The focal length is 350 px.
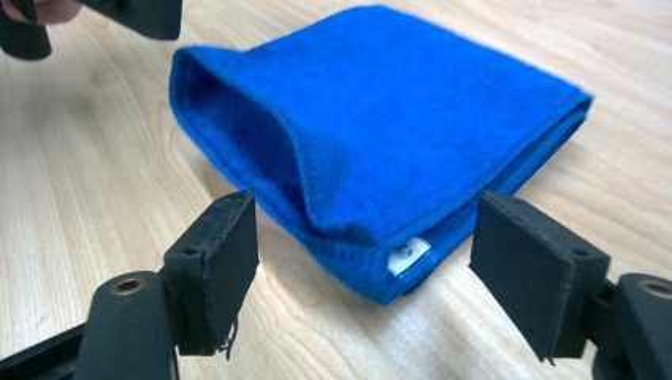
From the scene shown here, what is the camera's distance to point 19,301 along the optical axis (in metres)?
0.154

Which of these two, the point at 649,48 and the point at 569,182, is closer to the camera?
the point at 569,182

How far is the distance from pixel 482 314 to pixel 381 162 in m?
0.073

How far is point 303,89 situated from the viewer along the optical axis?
0.597ft

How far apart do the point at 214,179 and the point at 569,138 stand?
0.604 feet

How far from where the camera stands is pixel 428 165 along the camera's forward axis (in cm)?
15.1

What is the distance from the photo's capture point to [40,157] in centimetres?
20.9

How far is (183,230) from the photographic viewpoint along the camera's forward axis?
0.167 metres

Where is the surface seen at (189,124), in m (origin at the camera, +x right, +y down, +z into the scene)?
(-0.070, -0.031, 0.164)

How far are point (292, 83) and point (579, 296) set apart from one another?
0.157m

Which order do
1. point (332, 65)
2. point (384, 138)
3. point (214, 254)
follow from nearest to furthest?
point (214, 254)
point (384, 138)
point (332, 65)

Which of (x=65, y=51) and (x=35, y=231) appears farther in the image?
(x=65, y=51)

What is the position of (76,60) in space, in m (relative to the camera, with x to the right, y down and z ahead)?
(-0.206, -0.103, 0.272)

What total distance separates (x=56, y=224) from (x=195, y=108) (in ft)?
0.319

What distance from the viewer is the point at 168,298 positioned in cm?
6.4

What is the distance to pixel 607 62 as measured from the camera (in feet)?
0.668

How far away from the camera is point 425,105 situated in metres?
0.172

